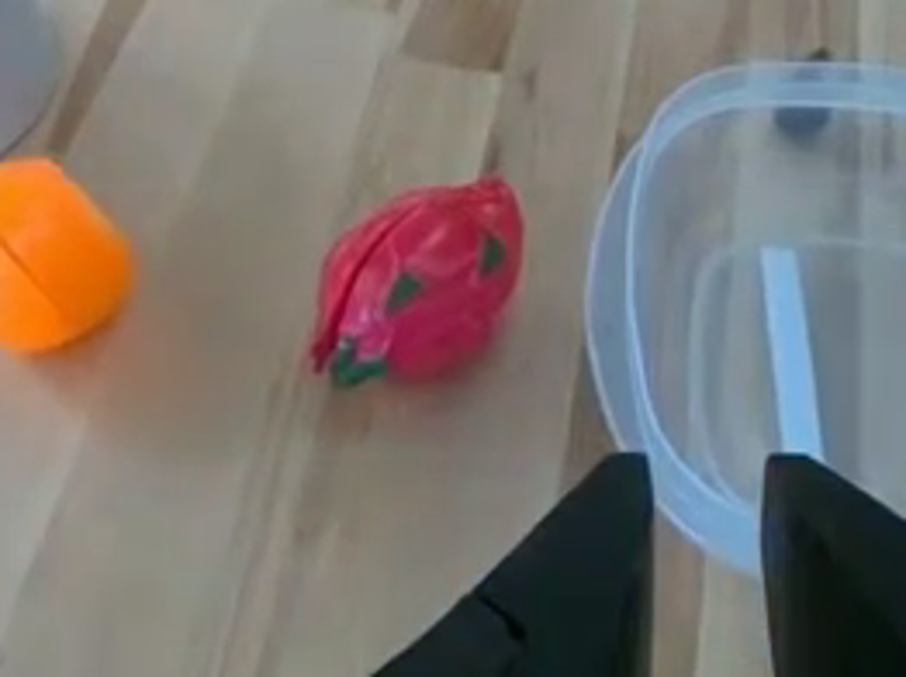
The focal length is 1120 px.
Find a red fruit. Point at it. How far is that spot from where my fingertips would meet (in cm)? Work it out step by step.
Where the fingertips would meet: at (728, 517), depth ≈ 11.0 cm
Red fruit: at (427, 260), depth ≈ 30.3 cm
Forward = object depth - fingertip depth = 30.3 - 11.0 = 19.3 cm
Right of the fingertips ≈ -6.3 cm
Down from the fingertips ≈ -3.6 cm
Straight-line distance = sqrt(forward^2 + right^2 + down^2) = sqrt(19.3^2 + (-6.3)^2 + (-3.6)^2) = 20.6 cm
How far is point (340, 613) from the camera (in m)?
0.295
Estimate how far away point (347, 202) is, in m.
0.364
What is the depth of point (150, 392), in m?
0.321
